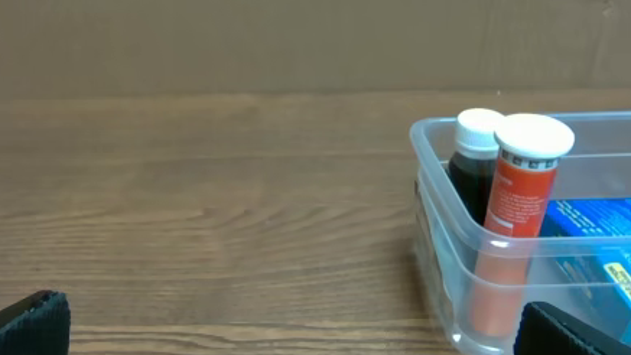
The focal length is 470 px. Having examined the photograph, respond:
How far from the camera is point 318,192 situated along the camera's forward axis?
42.3 centimetres

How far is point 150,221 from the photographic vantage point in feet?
1.270

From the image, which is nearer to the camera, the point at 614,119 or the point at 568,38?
the point at 614,119

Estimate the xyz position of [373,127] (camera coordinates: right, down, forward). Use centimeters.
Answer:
(6.3, -5.6, 52.8)

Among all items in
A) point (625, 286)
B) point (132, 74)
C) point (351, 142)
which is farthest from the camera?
point (132, 74)

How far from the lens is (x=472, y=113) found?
296 millimetres

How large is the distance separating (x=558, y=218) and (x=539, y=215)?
4.53 inches

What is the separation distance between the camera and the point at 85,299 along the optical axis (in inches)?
12.46

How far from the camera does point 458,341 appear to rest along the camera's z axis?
0.909 ft

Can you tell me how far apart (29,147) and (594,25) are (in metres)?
0.679

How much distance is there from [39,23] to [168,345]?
0.465 metres

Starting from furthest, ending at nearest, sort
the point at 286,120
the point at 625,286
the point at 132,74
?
the point at 132,74
the point at 286,120
the point at 625,286

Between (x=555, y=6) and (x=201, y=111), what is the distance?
447 mm

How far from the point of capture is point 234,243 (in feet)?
1.200

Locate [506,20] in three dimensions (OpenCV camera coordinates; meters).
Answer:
(0.233, -0.192, 0.576)

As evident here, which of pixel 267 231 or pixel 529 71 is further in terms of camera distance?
pixel 529 71

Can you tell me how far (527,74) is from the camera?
2.013 ft

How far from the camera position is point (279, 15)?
558mm

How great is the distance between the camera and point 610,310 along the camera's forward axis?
0.897 feet

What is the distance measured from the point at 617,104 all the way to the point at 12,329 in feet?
2.166

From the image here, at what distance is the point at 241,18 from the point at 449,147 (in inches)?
13.59

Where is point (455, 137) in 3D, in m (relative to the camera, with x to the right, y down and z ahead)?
(0.087, -0.025, 0.298)
